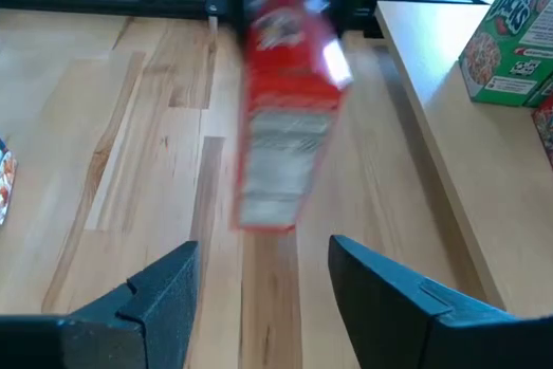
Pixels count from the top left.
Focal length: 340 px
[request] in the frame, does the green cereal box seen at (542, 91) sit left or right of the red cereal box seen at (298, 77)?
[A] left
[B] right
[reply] B
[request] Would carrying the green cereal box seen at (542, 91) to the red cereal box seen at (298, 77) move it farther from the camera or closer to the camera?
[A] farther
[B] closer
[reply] B
